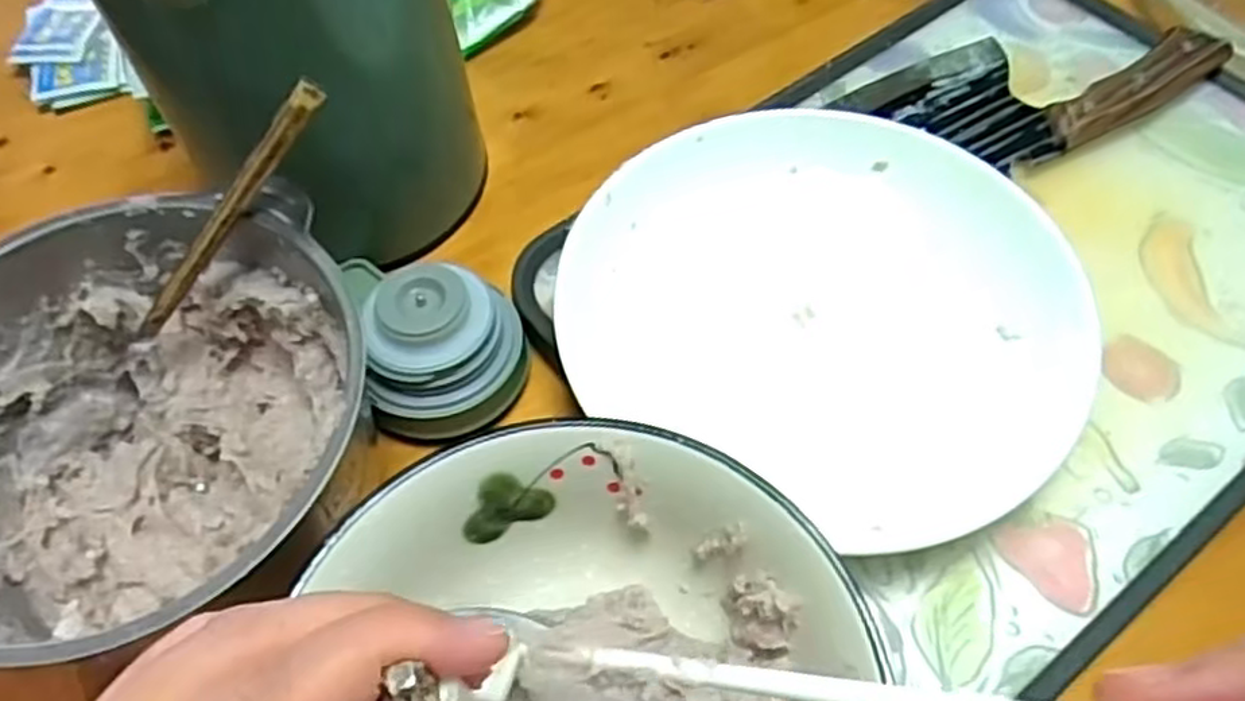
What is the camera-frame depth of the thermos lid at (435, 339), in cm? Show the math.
Edges: (364, 348), (528, 348)
Physical size parallel to the image plane ≈ 7.1 cm
Size in pixels = 528 - 364 = 164 px
Focal length ≈ 880 px
Depth = focal length · physical size / size in pixels = 880 · 7.1 / 164 = 38.1 cm
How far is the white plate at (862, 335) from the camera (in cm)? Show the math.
Edges: (554, 332), (1101, 332)
Physical size parallel to the image plane ≈ 24.0 cm
Size in pixels = 1101 - 554 = 547 px
Depth = focal length · physical size / size in pixels = 880 · 24.0 / 547 = 38.6 cm
